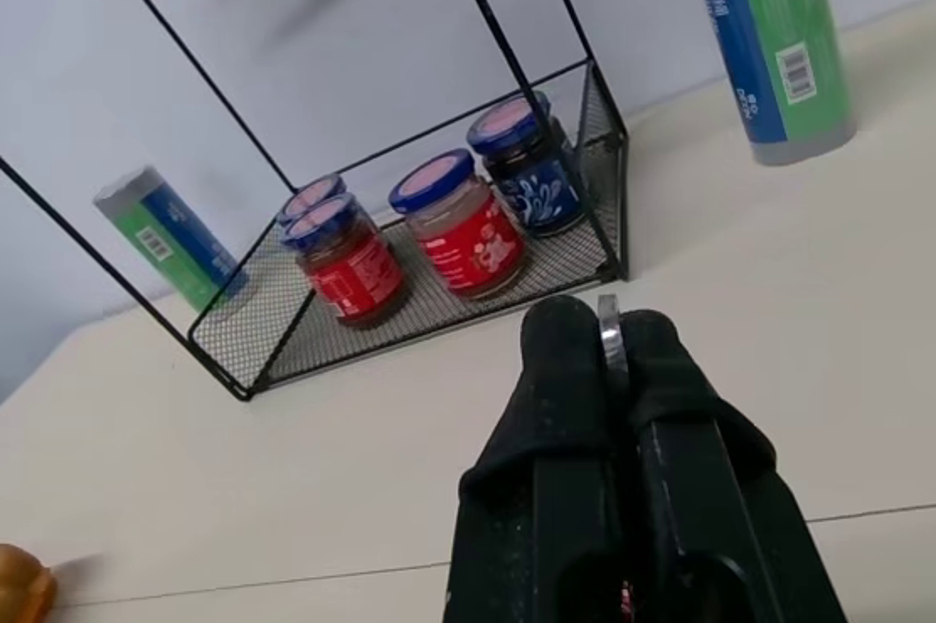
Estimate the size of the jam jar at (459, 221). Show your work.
True size ≈ 9.1 cm
Opposite edges: (421, 165), (503, 285)
Size in pixels = √((503 − 421)² + (285 − 165)²) = 145 px
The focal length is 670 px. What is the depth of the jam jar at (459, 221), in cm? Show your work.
Distance = focal length × true size ÷ size in pixels = 670 × 9.1 ÷ 145 = 42.0 cm
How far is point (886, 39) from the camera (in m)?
0.441
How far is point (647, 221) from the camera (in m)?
0.413
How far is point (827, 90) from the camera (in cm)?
35.9
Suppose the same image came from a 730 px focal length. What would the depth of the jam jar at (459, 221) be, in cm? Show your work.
Distance = focal length × true size ÷ size in pixels = 730 × 9.1 ÷ 145 = 45.8 cm
